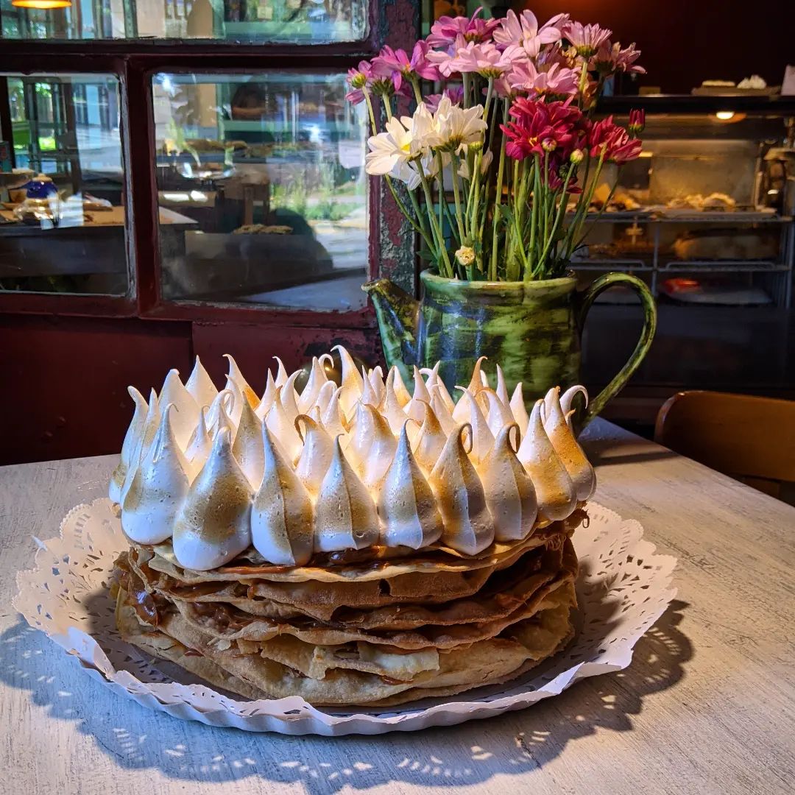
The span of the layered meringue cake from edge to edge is 24.0 cm.
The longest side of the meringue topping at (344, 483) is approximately 25.8 cm.
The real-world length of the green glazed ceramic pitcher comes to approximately 20.7 cm.
